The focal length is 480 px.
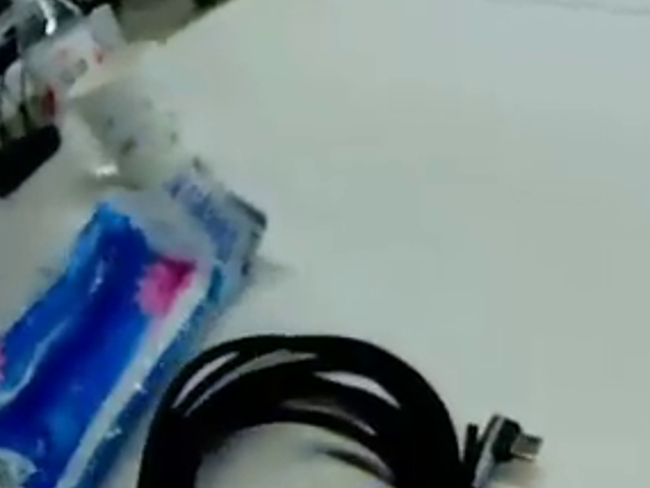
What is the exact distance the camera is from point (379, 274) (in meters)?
0.19

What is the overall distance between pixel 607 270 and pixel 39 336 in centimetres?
23.4

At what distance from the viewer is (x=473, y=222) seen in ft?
0.63

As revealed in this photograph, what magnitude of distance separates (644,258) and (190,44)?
0.57 metres

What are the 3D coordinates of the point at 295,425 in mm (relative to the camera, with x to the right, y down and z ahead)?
(-11, 60, 153)

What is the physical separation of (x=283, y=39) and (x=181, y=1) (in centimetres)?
421.0

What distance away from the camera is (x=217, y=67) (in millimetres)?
448

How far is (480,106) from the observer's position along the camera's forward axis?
255mm

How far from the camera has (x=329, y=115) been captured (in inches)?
11.68

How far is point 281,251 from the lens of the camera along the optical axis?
0.711 feet

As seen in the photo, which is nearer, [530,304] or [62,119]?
[530,304]

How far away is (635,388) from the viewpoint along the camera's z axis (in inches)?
4.73

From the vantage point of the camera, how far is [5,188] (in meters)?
0.43

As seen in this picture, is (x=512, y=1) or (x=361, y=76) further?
(x=512, y=1)

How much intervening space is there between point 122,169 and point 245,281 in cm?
15.2

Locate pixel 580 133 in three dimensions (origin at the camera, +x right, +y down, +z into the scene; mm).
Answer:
(125, -58, 213)

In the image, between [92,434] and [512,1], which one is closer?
[92,434]

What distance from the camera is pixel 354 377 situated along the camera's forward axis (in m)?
0.15

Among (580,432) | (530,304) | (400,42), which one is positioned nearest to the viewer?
(580,432)

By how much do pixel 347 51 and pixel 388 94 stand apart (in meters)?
0.10

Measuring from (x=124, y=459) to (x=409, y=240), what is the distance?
0.15 meters

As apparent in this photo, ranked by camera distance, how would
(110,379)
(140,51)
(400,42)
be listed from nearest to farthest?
(110,379) < (140,51) < (400,42)

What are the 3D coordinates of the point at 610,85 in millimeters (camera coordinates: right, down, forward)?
(162, -97, 237)
